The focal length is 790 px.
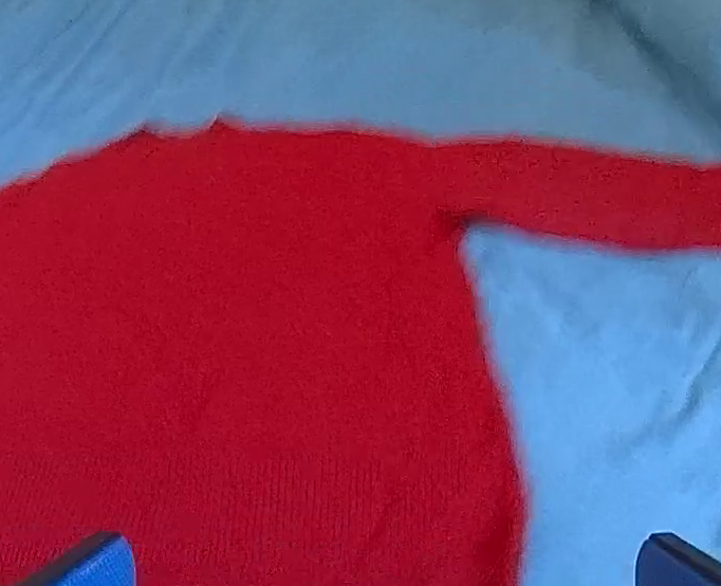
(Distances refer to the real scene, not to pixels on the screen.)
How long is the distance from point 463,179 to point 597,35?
0.479m

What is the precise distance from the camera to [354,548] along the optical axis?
391 millimetres

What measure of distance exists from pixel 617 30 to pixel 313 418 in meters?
0.810

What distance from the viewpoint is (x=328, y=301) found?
0.564m

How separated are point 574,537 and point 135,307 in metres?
0.355

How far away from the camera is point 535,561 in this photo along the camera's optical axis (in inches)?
15.00

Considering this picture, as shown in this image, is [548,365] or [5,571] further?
[548,365]

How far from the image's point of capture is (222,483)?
1.410ft

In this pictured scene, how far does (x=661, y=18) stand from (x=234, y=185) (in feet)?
1.768

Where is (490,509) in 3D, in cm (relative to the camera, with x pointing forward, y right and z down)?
(40.6, 7.0, 11.5)

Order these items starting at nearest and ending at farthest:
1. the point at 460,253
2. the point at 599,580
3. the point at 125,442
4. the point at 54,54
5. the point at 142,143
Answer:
the point at 599,580, the point at 125,442, the point at 460,253, the point at 142,143, the point at 54,54

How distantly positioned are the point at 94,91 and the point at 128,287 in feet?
1.594

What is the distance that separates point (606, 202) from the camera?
640 mm

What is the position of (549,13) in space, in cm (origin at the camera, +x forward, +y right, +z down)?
(109.4, 27.6, -42.1)

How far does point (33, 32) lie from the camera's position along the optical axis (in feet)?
4.014

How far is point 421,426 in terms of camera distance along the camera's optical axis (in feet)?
1.511

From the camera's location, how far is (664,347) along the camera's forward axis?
1.659ft

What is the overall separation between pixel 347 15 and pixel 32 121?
1.576 feet

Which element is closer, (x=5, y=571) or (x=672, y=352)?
(x=5, y=571)

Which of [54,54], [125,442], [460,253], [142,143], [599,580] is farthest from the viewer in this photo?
[54,54]

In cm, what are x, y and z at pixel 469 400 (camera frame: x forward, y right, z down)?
(47.6, 6.7, 6.5)

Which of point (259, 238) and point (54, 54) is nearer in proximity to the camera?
point (259, 238)

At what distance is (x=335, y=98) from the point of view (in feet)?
2.859
